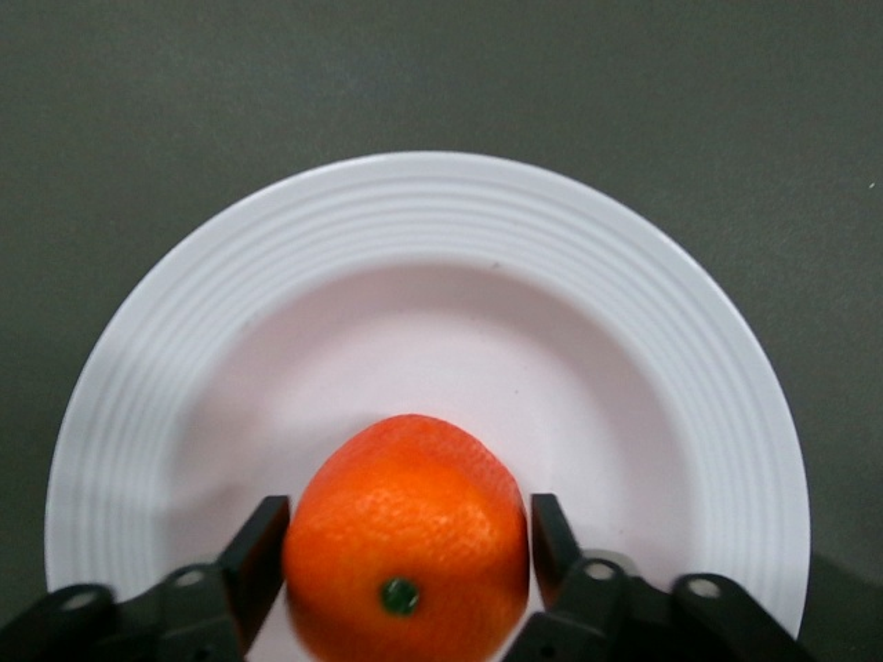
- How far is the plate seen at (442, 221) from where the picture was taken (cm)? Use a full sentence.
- Measured from the camera, the plate seen at (442, 221) is 15.7 cm away.
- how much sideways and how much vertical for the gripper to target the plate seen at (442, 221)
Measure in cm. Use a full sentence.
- Lining the jaws up with the plate seen at (442, 221) requires a translation of 0.9 cm right and 9.6 cm up.
